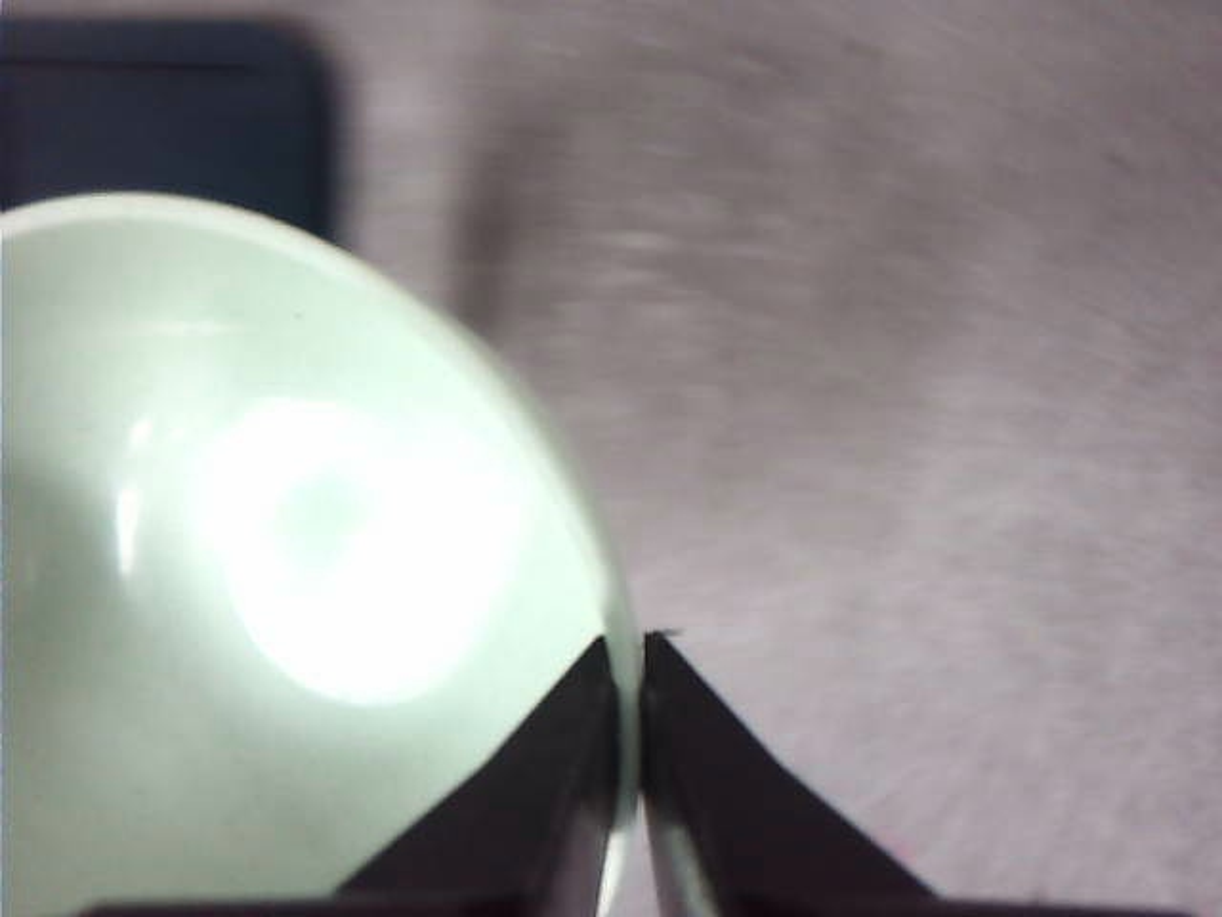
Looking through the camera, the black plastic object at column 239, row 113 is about 25.6 cm away.
